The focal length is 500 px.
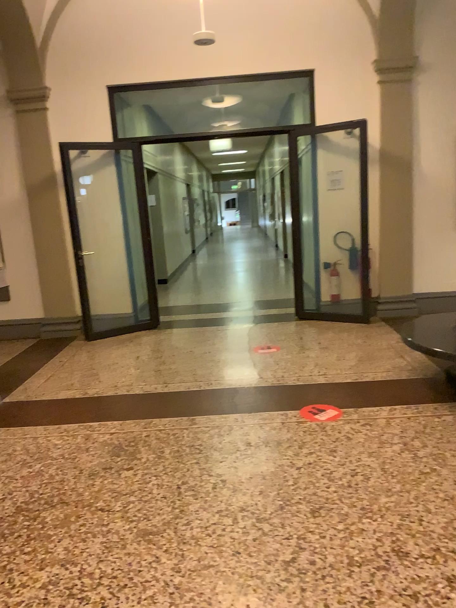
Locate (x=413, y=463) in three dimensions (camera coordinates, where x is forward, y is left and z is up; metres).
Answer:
(2.81, -1.04, -0.92)

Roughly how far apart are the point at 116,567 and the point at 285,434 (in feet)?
4.71

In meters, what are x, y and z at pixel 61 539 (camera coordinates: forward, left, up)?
(2.35, 0.77, -1.13)

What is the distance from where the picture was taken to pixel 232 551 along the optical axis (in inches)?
86.4

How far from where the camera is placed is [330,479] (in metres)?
2.70

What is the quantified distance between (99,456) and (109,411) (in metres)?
0.72

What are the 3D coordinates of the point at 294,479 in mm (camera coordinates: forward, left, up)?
(2727, -365, -987)

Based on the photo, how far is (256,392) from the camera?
4016mm

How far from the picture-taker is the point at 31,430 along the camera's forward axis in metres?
3.58

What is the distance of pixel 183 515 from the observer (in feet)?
8.11

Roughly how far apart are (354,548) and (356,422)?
1.27m

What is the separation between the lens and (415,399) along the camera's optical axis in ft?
12.0

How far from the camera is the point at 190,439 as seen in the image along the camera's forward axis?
329 cm

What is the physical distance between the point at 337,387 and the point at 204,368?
1276 mm

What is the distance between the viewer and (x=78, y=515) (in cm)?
252

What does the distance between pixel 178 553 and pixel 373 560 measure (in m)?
0.83

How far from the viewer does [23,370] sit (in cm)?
497
